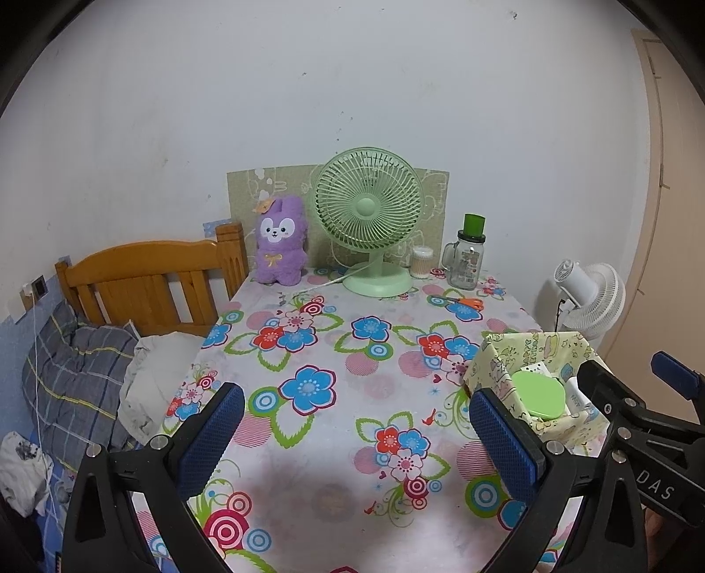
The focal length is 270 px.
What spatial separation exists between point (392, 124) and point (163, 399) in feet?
2.673

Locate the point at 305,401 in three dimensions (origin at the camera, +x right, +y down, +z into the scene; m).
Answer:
(-0.070, 0.131, 0.360)

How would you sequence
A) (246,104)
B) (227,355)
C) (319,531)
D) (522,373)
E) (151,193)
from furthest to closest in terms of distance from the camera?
1. (151,193)
2. (246,104)
3. (227,355)
4. (522,373)
5. (319,531)

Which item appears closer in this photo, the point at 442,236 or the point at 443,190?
the point at 443,190

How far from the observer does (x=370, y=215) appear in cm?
48.1

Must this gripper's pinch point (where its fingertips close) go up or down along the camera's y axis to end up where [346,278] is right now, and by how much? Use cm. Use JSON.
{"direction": "up", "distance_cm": 10.6}

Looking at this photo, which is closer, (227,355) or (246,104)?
(227,355)

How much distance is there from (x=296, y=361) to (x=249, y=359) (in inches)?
3.27

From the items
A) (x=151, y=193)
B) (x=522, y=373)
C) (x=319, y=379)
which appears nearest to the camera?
(x=522, y=373)

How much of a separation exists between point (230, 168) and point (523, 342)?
2.485 ft

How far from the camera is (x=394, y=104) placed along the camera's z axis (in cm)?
53.9

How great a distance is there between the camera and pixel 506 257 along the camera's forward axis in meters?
0.775

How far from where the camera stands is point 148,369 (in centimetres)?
45.7

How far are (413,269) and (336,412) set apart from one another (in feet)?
1.547

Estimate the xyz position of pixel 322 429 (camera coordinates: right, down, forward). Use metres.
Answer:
(-0.042, 0.156, 0.322)

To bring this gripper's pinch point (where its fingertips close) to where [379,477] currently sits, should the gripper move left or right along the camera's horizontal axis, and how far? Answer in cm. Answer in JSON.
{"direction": "right", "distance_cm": 2.8}

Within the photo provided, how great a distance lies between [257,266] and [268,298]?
104 mm

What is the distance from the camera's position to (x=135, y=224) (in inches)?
24.69

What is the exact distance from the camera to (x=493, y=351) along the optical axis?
30.2 cm

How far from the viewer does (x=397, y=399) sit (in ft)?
1.203

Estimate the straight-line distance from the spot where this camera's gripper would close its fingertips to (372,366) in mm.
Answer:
300

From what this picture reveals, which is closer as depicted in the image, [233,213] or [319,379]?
[319,379]

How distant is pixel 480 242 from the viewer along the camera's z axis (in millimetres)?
589

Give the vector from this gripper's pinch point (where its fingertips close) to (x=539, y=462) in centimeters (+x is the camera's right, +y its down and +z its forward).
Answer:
(5.4, 1.0, -7.5)

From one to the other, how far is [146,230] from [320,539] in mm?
908

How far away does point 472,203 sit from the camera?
2.248ft

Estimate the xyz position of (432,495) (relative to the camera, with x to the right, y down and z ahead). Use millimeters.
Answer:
(85, 207, 240)
